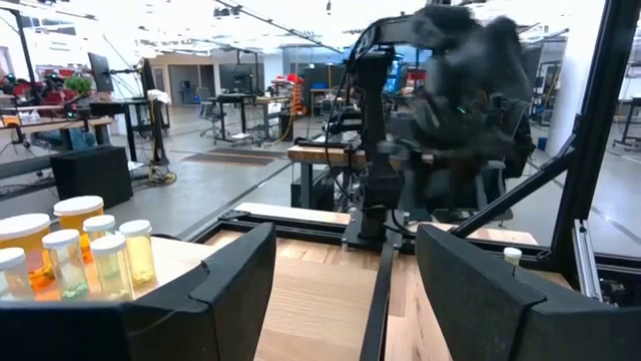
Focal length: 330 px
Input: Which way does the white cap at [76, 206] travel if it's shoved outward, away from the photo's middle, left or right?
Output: left
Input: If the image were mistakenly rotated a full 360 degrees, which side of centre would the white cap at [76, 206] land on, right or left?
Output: left
